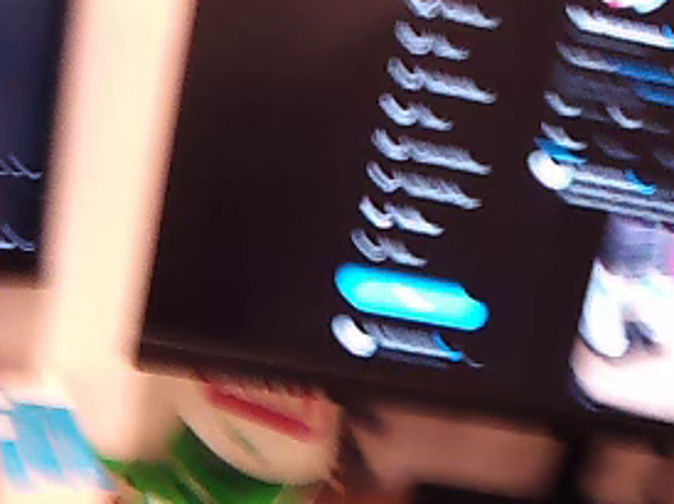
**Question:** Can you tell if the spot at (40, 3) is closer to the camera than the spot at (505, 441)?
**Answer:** Yes.

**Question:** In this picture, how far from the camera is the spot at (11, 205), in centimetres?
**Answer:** 57.0 cm.

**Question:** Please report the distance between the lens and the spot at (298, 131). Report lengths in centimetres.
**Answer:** 52.0 cm.

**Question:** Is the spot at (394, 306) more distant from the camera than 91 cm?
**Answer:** No.

